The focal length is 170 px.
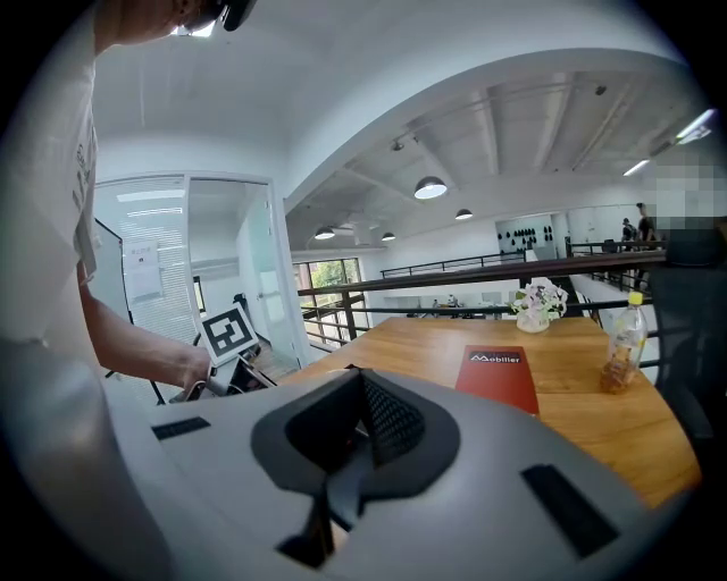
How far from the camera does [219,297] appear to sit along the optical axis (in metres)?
3.599

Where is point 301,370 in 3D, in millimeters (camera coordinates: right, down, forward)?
(-235, 310, 576)

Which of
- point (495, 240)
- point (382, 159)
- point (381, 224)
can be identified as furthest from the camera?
point (381, 224)

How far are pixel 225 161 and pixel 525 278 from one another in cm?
284.6

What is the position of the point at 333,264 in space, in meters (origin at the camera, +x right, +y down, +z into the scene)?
(-1.348, -0.925, 7.134)

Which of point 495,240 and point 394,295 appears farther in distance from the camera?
point 394,295

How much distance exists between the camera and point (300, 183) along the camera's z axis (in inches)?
66.83

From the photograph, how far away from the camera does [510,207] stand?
15.130ft

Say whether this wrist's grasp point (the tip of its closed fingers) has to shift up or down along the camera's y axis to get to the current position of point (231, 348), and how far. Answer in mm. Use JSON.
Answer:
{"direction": "down", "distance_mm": 25}

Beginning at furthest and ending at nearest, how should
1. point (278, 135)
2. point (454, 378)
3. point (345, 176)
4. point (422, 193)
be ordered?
point (345, 176) → point (422, 193) → point (278, 135) → point (454, 378)

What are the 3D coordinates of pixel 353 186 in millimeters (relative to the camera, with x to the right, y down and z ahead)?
(-330, -2892, 4529)

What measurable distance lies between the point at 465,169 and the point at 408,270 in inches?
176.35

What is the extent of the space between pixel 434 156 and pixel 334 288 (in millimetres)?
4105

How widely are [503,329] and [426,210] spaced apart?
6.878m

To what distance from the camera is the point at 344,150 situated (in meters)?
1.287

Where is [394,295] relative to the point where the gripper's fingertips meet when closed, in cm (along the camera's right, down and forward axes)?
(131.0, 33.7, 739.9)

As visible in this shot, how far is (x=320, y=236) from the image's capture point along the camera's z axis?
4.412 meters

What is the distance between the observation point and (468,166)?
3.984m

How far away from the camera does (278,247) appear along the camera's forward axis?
187.0cm

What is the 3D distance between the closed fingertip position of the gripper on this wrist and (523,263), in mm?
1012

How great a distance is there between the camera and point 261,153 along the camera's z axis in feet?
5.460

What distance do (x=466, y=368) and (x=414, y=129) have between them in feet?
11.553

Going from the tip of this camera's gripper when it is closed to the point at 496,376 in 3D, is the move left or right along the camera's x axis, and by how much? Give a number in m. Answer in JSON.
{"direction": "right", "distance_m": 0.310}

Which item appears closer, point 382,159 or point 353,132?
point 353,132

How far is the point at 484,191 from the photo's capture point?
486.4cm

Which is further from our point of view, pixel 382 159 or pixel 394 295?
pixel 394 295

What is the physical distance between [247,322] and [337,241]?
20.011 ft
